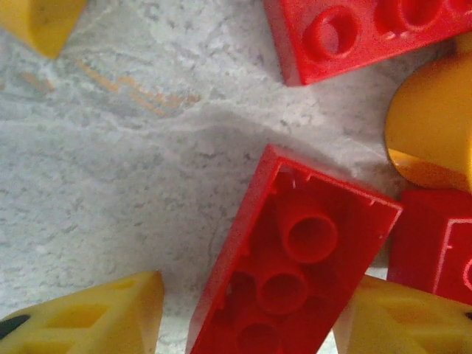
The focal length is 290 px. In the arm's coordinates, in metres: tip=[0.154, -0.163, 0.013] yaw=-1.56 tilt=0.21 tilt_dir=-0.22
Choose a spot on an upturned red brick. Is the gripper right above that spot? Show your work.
Upturned red brick: pixel (295, 273)
Spot straight below the gripper: (243, 286)
Error right in the image ≈ 0.011 m
Error up in the image ≈ 0.017 m
Image right, in the arm's axes = (cos(yaw), sin(yaw)) = (cos(-1.56), sin(-1.56)) = (0.011, -1.000)
Image up, in the arm's axes = (-sin(yaw), cos(yaw)) = (1.000, 0.011)
Move = error right · image right + error up · image up = 0.011 · (0.011, -1.000) + 0.017 · (1.000, 0.011) = (0.017, -0.011) m
Goal = tip + move = (0.154, -0.163) + (0.017, -0.011) = (0.171, -0.174) m
Distance to move = √(0.017² + (-0.011)²) = 0.02025 m
Lined up (within 0.02 m)? 0.02025 ≥ 0.02, so no
